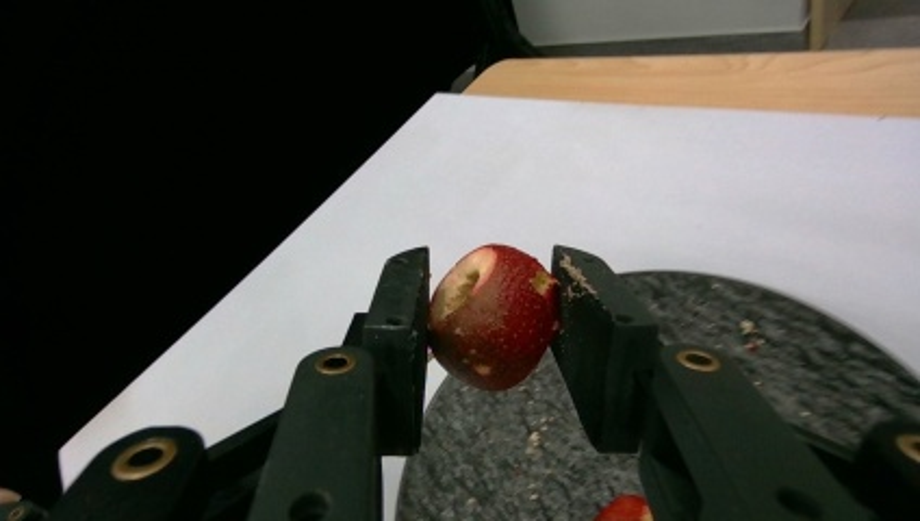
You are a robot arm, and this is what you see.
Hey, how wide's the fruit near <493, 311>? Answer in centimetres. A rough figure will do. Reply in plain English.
A gripper closing on the fruit near <493, 311> needs an opening of about 3 cm.

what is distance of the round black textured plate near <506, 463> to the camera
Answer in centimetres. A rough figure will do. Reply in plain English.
The distance between the lens and the round black textured plate near <506, 463> is 22 cm.

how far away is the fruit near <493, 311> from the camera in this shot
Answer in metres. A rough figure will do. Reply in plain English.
The depth of the fruit near <493, 311> is 0.09 m.

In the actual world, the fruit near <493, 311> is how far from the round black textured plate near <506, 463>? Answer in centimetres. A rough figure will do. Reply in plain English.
Measured point to point, the fruit near <493, 311> and the round black textured plate near <506, 463> are 15 cm apart.

